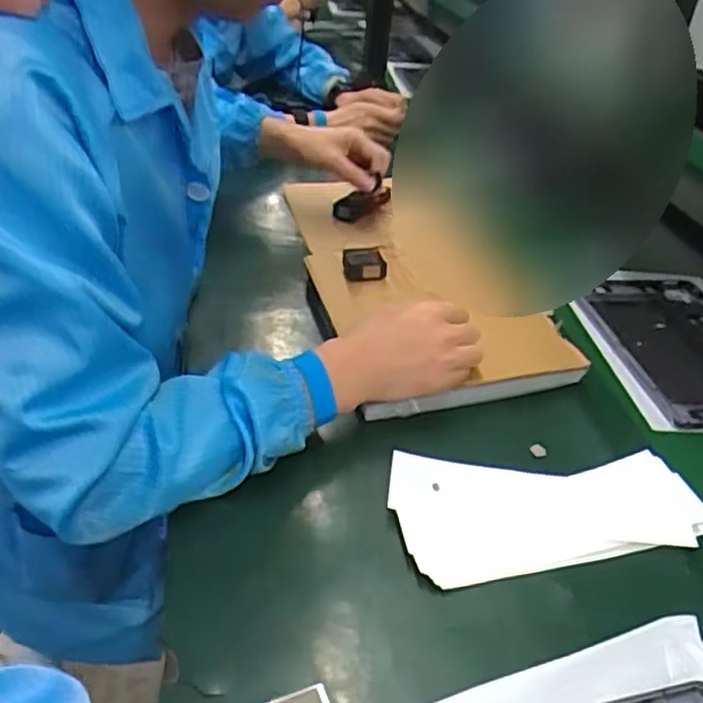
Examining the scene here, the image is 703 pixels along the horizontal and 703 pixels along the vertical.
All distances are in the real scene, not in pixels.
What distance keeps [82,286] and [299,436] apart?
0.19 metres

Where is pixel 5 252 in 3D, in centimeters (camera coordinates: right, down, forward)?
(-19.9, -5.7, 38.3)

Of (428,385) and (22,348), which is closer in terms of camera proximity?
(22,348)

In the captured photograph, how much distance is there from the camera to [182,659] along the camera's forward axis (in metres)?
0.40

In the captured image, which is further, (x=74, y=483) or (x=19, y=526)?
(x=19, y=526)

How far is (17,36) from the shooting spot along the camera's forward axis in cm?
38.8

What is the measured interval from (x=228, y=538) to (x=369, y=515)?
4.01 inches

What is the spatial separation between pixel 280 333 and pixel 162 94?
0.26m

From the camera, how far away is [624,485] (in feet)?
1.68

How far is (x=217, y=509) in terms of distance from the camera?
48.8 cm

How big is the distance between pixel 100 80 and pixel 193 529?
0.31 metres

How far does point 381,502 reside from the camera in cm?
49.0

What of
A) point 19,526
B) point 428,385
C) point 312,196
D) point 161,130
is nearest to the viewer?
point 161,130

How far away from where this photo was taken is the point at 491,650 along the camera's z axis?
0.40 meters

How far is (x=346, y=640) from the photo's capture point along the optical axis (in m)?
0.41

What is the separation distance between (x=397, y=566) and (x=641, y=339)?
40.1 cm

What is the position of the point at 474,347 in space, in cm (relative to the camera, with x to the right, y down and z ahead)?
(10.7, -0.3, 57.7)

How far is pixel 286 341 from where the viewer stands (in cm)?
67.1

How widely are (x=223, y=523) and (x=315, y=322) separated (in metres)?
0.29

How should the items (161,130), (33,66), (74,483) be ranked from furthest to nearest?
(161,130) > (74,483) > (33,66)

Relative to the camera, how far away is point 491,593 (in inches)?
17.30

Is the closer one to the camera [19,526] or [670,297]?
[19,526]

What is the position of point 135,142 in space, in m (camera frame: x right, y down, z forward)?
(-0.151, -0.146, 0.467)
